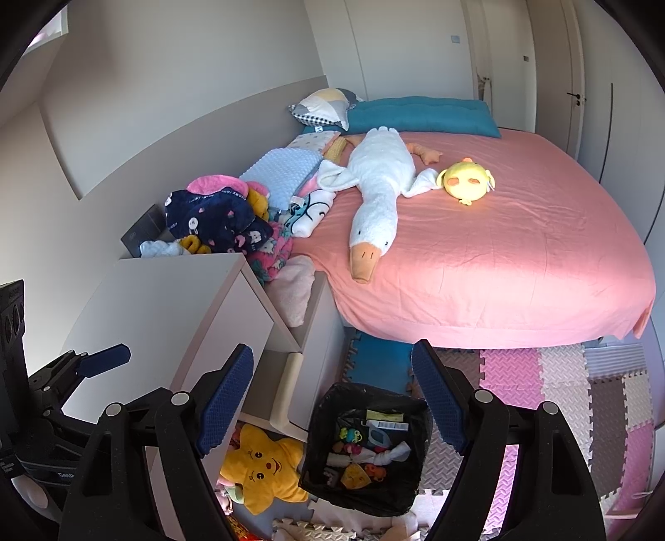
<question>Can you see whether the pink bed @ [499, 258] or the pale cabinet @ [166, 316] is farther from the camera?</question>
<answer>pink bed</answer>
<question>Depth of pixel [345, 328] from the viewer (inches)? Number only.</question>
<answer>41.2</answer>
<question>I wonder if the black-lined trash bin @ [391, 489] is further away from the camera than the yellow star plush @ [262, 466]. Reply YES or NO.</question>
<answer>NO</answer>
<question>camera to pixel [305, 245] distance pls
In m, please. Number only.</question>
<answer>0.806</answer>
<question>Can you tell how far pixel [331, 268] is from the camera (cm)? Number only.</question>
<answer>77.6</answer>
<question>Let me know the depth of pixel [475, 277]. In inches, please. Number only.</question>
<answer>26.0</answer>
